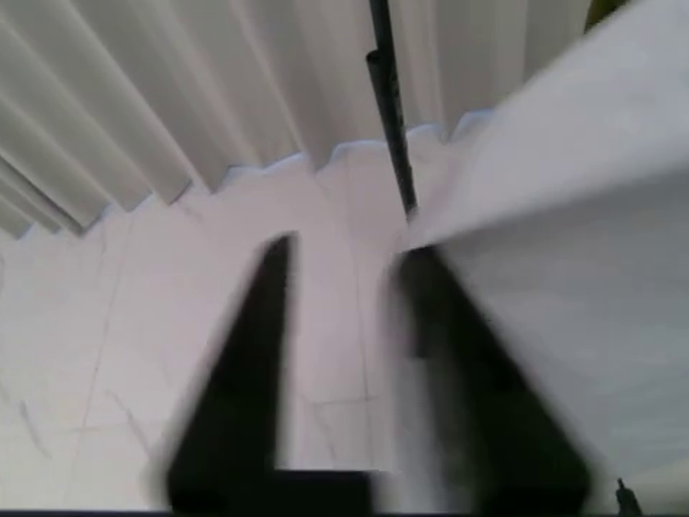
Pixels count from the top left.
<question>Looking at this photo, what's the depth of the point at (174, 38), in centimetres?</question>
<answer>It's about 118.6 cm away.</answer>
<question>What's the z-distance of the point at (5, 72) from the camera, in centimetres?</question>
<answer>I'd estimate 113.7 cm.</answer>
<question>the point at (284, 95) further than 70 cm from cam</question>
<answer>Yes</answer>
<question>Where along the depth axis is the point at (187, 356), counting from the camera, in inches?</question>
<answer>The point at (187, 356) sits about 50.1 in away.</answer>
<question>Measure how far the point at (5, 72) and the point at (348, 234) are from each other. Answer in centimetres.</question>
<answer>They're about 101.2 cm apart.</answer>
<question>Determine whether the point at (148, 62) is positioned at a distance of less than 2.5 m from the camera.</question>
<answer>Yes</answer>
